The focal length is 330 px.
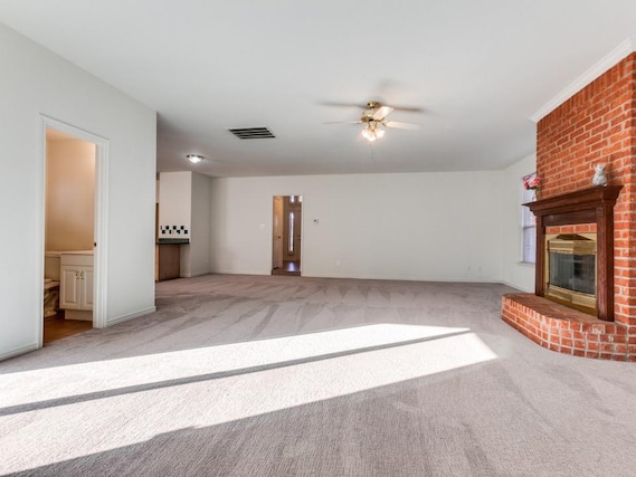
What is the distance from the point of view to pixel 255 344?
3.03 metres

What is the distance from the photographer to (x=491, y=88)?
136 inches

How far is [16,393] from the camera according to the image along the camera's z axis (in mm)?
2049

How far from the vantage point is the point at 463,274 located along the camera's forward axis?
25.0 ft

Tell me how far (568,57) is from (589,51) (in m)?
0.14

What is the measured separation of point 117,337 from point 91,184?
8.73 ft

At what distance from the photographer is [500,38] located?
2576 mm

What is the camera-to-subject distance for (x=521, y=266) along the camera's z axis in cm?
640

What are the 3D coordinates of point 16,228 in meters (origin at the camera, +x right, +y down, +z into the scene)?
(-2.44, -0.08, 2.69)

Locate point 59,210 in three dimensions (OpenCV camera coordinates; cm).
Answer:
(-373, -40, 481)

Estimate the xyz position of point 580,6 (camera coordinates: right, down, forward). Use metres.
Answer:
(1.76, -1.55, 2.20)

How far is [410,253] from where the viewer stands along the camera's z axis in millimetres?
7848

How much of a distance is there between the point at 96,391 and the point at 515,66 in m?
4.18

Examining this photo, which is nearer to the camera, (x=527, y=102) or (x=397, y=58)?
(x=397, y=58)

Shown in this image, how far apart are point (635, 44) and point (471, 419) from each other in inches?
124

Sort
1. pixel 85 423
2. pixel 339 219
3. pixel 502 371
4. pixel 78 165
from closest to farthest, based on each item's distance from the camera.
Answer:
pixel 85 423, pixel 502 371, pixel 78 165, pixel 339 219

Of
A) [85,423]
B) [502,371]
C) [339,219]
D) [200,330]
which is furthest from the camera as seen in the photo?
[339,219]

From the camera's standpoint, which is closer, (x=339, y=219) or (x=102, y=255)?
(x=102, y=255)

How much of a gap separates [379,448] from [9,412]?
200 cm

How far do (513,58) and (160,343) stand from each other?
4.04 m

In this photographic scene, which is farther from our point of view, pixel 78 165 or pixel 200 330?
pixel 78 165

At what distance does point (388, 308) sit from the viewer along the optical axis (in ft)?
15.1

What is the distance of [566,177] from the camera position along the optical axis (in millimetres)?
3548
